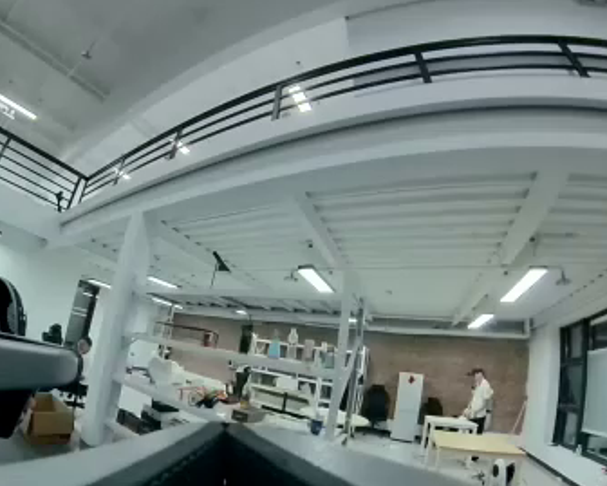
(1) Say the depth of the spot at pixel (420, 443).
A) 9.18 meters
B) 2.77 meters
C) 5.05 meters
Solution: C
(2) From the camera, how far is the spot at pixel (396, 293)?
A) 2.68 meters
B) 5.00 meters
Solution: B
(3) Less than 1 meter from the camera: is that where the spot at pixel (188, 177) is?
A) Yes
B) No
Solution: B
(4) please estimate depth for the spot at pixel (416, 197)
A) 3.92 meters
B) 2.44 meters
C) 6.28 meters
D) 1.52 meters
Solution: B
